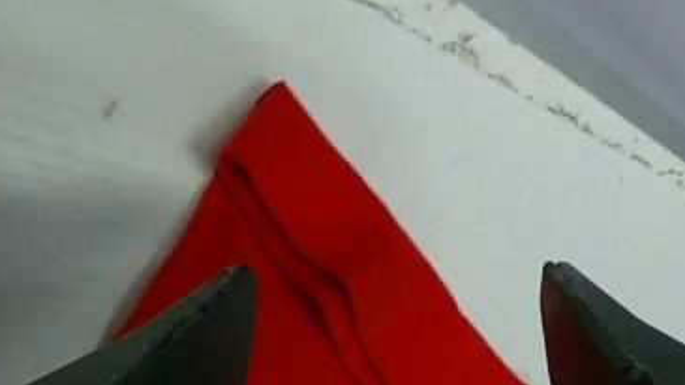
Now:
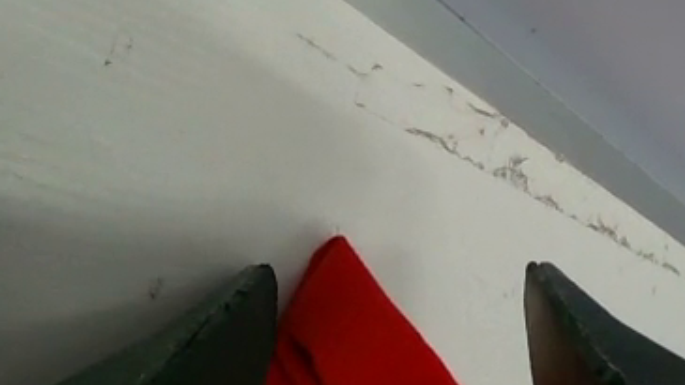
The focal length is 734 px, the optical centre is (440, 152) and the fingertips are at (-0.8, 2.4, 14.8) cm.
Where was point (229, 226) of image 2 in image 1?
[176, 62]
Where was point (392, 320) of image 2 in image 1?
[333, 162]
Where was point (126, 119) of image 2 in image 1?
out of view
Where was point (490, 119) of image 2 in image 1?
out of view
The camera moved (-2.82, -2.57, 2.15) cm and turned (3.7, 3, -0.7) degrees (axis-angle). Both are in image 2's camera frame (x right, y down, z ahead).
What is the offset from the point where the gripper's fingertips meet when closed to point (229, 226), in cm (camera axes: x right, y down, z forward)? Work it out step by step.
Match in image 1: (176, 62)
Lens distortion: small
With the camera's turn undone = (176, 62) rotated by (-3.7, -3, 0.7) degrees = (134, 105)
Parallax in y = 105 − 226 = -121 px
Pixels from centre = 105 − 152 = -47 px
Depth = (focal length × move down − pixels from centre × move ahead) ÷ parallax = (734 × (-2.57) − (-47) × 2.15) ÷ (-121) = (-1886.38 − (-101.05)) ÷ (-121) = -1785.33 ÷ (-121) = 14.8 cm
Right of the camera = (x − centre x) × depth ÷ focal length = (229 − 440) × 14.8 ÷ 734 = -4.3 cm
Down from the camera = (y − centre y) × depth ÷ focal length = (226 − 152) × 14.8 ÷ 734 = 1.5 cm
Offset = (right, down, depth) − fingertips = (-4.3, 1.5, 14.8) − (-0.8, 2.4, 14.8) = (-3.5, -0.9, 0.0) cm
Is that point where the fingertips would close? maybe
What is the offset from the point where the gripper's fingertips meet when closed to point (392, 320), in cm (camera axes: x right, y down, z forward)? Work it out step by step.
Match in image 1: (333, 162)
Lens distortion: small
With the camera's turn undone = (333, 162) rotated by (-3.7, -3, 0.7) degrees = (293, 208)
Parallax in y = 208 − 320 = -112 px
Pixels from centre = 208 − 152 = 56 px
Depth = (focal length × move down − pixels from centre × move ahead) ÷ parallax = (734 × (-2.57) − 56 × 2.15) ÷ (-112) = (-1886.38 − 120.4) ÷ (-112) = -2006.78 ÷ (-112) = 17.9 cm
Right of the camera = (x − centre x) × depth ÷ focal length = (392 − 440) × 17.9 ÷ 734 = -1.2 cm
Down from the camera = (y − centre y) × depth ÷ focal length = (320 − 152) × 17.9 ÷ 734 = 4.1 cm
Offset = (right, down, depth) − fingertips = (-1.2, 4.1, 17.9) − (-0.8, 2.4, 14.8) = (-0.4, 1.7, 3.1) cm
Is that point where the fingertips would close? no
